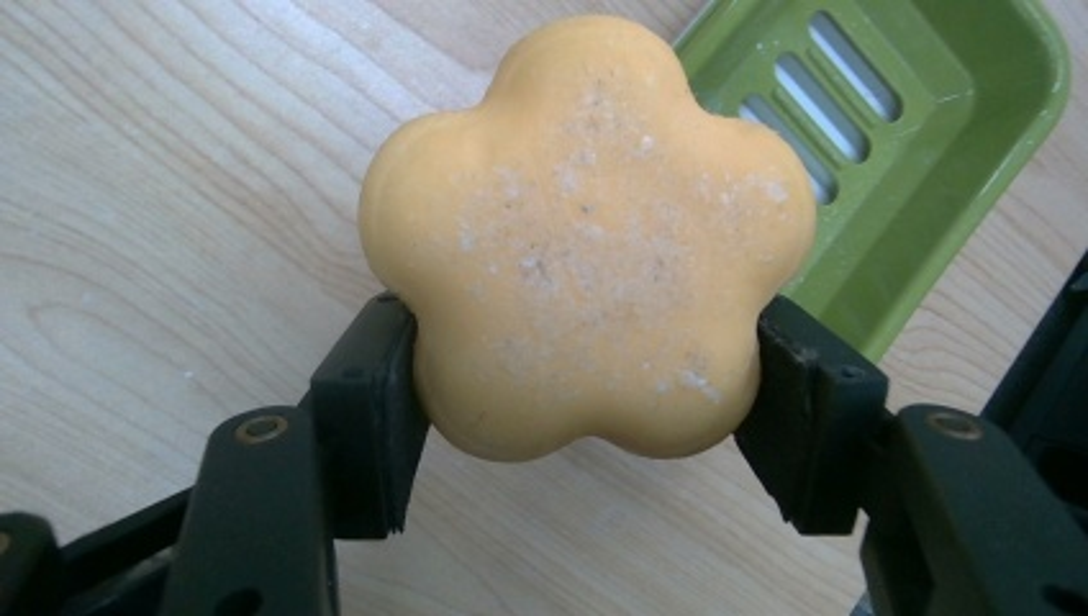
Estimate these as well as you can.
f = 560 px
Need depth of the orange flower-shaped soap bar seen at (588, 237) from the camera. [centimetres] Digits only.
7.0
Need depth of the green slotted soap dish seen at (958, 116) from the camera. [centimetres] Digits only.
17.4
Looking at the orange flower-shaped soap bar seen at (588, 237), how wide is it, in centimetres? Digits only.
5.9
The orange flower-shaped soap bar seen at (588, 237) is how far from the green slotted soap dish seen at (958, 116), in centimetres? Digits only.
17.1
